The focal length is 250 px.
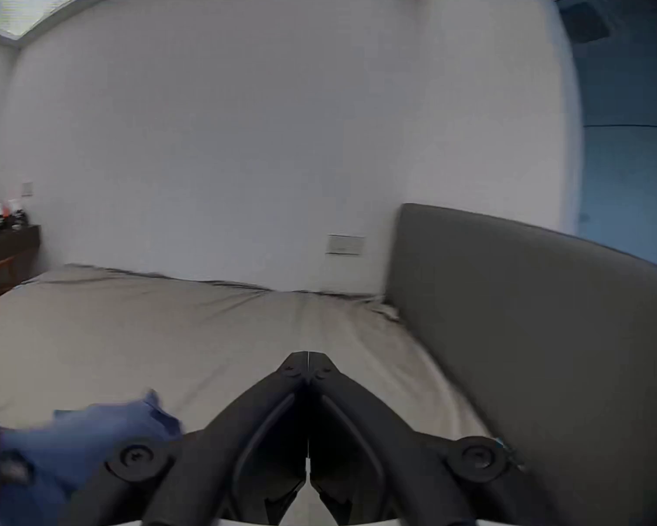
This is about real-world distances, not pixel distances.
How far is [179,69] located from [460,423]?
1769 millimetres

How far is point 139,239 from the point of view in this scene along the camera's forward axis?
1.041 metres

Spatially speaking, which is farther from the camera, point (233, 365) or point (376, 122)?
point (376, 122)

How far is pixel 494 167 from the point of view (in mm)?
1203

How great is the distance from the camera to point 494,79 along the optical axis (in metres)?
0.837

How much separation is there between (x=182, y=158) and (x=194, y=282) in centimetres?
62.5

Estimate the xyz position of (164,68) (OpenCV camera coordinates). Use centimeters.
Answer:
(-80.6, -98.1, 79.8)

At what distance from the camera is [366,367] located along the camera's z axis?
0.732m

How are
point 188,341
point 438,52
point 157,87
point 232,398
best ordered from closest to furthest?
point 232,398, point 188,341, point 157,87, point 438,52

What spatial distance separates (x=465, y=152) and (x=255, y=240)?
3.958 ft

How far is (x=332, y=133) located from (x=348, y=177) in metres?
0.223

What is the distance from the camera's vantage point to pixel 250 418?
6.5 centimetres

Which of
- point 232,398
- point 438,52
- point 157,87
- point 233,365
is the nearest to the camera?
point 232,398

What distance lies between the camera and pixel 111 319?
2.193ft

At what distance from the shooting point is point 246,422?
6.3 cm

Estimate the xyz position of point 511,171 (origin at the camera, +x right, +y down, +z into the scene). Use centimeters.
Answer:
(118.8, -56.4, 124.7)

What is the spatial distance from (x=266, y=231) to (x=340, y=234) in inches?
14.15

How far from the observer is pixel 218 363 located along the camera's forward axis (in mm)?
635

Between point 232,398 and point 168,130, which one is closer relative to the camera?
point 232,398

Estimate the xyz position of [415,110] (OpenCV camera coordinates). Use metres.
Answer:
(0.465, -0.777, 1.078)

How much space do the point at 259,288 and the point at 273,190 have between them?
0.495m

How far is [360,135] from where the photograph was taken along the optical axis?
3.554ft
